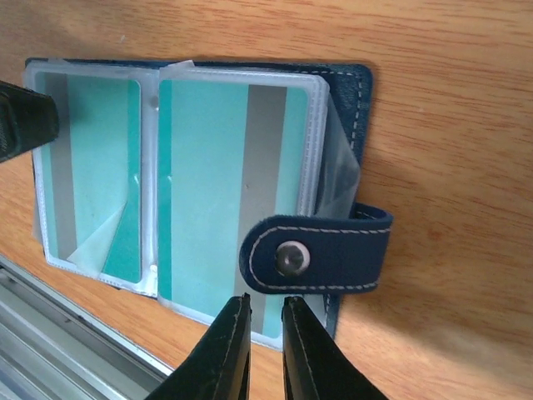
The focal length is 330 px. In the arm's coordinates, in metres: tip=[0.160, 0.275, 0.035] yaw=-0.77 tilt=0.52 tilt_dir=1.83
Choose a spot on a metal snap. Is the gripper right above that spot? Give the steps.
Metal snap: pixel (289, 258)
Where the gripper would land: (288, 289)
Gap right in the image ≈ 0.010 m
Gap up in the image ≈ 0.021 m
Image right, in the arm's axes = (cos(yaw), sin(yaw)) = (cos(-0.77), sin(-0.77)) = (0.718, -0.696)
Image up, in the arm's axes = (-sin(yaw), cos(yaw)) = (0.696, 0.718)
Move = gap right × image right + gap up × image up = 0.010 × (0.718, -0.696) + 0.021 × (0.696, 0.718) = (0.022, 0.008) m
Target = tip + move = (0.160, 0.275) + (0.022, 0.008) = (0.182, 0.283) m
Length of the move = √(0.022² + 0.008²) = 0.023 m
Lined up (within 0.02 m)? 0.023 ≥ 0.02, so no
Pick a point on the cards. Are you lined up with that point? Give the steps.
Cards: pixel (208, 167)
Where the gripper would land: (288, 289)
Gap right in the image ≈ -0.029 m
Gap up in the image ≈ 0.040 m
Image right, in the arm's axes = (cos(yaw), sin(yaw)) = (cos(-0.77), sin(-0.77)) = (0.718, -0.696)
Image up, in the arm's axes = (-sin(yaw), cos(yaw)) = (0.696, 0.718)
Move = gap right × image right + gap up × image up = -0.029 × (0.718, -0.696) + 0.040 × (0.696, 0.718) = (0.007, 0.049) m
Target = tip + move = (0.160, 0.275) + (0.007, 0.049) = (0.167, 0.324) m
Length of the move = √(0.007² + 0.049²) = 0.049 m
Lined up (within 0.02 m)? 0.049 ≥ 0.02, so no
